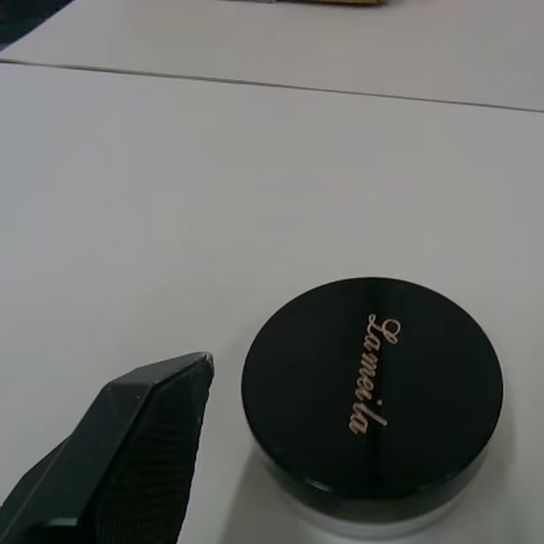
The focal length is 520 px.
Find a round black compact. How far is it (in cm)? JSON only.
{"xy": [373, 385], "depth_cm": 10.4}
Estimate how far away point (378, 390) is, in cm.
10.3
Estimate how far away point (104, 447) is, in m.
0.063
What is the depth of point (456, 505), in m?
0.111
